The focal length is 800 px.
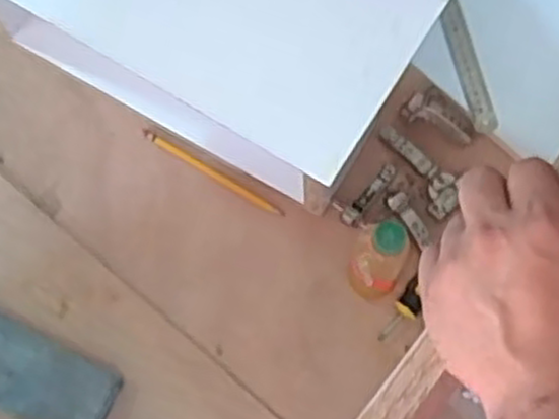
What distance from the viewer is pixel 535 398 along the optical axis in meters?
0.348

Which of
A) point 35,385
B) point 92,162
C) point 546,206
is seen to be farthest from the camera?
point 92,162

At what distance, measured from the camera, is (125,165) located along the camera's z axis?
89.2 centimetres

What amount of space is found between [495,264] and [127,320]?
21.86 inches

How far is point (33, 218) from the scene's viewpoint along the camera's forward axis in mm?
889

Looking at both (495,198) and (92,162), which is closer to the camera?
(495,198)

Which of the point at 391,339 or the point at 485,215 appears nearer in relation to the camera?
the point at 485,215

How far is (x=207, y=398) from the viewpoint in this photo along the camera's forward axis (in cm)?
82.6

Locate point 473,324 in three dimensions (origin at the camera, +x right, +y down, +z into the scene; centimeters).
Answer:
(9.2, 5.4, 37.4)

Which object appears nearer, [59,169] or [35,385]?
[35,385]

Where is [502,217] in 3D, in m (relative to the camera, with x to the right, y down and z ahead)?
(0.105, 0.004, 0.370)

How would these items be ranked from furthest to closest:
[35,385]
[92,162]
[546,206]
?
1. [92,162]
2. [35,385]
3. [546,206]

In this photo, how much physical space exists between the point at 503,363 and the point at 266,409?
495 millimetres

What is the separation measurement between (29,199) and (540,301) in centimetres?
66.8

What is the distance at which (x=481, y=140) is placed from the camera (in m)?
0.879

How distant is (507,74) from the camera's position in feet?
2.868

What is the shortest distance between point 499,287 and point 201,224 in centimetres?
54.4

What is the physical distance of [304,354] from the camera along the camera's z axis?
0.839 meters

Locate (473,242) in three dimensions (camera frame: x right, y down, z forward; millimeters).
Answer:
(91, 16, 371)

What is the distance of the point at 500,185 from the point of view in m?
0.388

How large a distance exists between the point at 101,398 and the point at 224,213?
0.742ft

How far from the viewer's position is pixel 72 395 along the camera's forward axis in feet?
2.655

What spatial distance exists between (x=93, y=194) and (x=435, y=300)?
57.5cm
